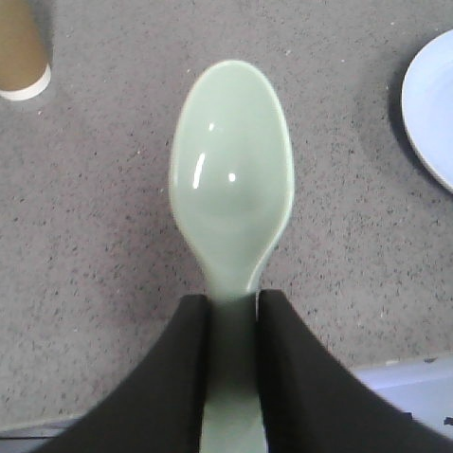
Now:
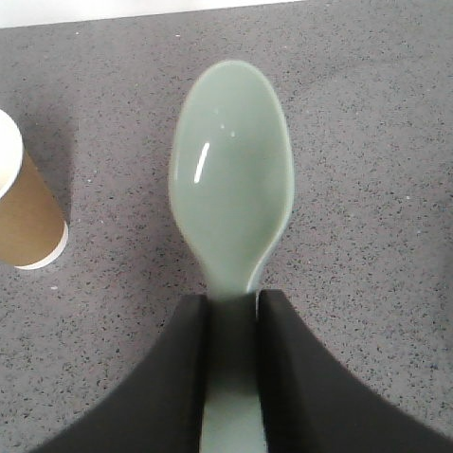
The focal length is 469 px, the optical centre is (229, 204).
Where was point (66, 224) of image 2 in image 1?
[49, 66]
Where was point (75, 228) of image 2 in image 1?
[57, 70]
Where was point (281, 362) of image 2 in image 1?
on the gripper
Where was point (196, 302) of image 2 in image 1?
on the gripper
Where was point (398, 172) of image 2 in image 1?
[328, 19]
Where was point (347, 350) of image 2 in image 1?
hidden
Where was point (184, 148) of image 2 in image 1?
moved
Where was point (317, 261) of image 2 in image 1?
hidden
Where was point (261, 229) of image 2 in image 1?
moved
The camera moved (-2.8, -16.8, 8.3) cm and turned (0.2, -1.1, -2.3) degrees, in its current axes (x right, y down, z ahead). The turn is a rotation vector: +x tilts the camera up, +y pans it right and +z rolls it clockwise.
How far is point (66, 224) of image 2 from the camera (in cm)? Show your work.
In image 1: (49, 66)
Lens distortion: small
Corrected for the turn = (49, 66) rotated by (-0.2, 1.1, 2.3) degrees = (65, 62)
Shift in y = 62 - 224 = -162 px
Pixels from centre = 62 - 204 = -142 px
Depth = (focal length * move down - pixels from centre * move ahead) / shift = (469 * (-16.8) - (-142) * 8.3) / (-162) = (-7879.2 - (-1178.6)) / (-162) = -6700.6 / (-162) = 41.4 cm
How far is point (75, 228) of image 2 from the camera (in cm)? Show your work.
In image 1: (57, 70)
Lens distortion: small
Corrected for the turn = (57, 70) rotated by (-0.2, 1.1, 2.3) degrees = (73, 66)
Shift in y = 66 - 228 = -162 px
Pixels from centre = 66 - 204 = -138 px
Depth = (focal length * move down - pixels from centre * move ahead) / shift = (469 * (-16.8) - (-138) * 8.3) / (-162) = (-7879.2 - (-1145.4)) / (-162) = -6733.8 / (-162) = 41.6 cm
